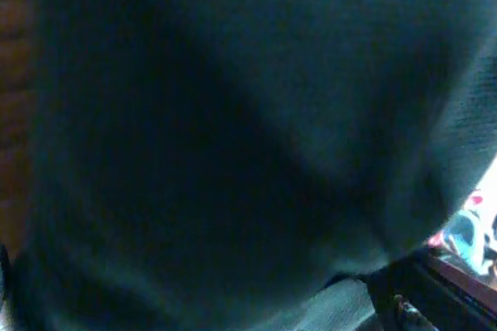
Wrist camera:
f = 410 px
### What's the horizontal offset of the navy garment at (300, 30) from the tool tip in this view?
My estimate is 0.8in to the right.

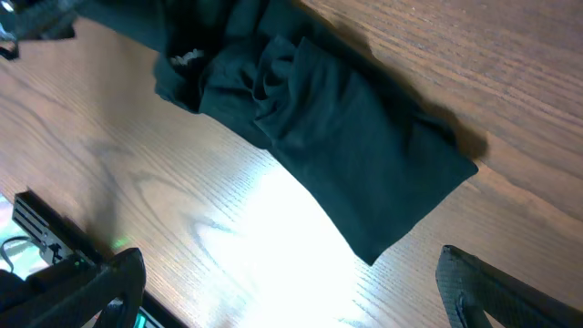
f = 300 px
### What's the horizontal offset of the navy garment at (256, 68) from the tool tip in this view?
My estimate is 1.3in to the left.

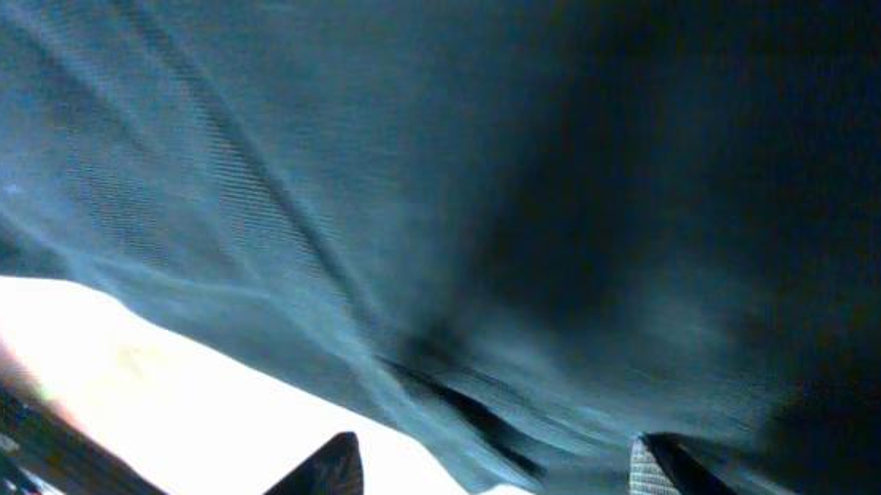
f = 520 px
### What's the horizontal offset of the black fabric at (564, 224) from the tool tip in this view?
My estimate is 0.4in to the right.

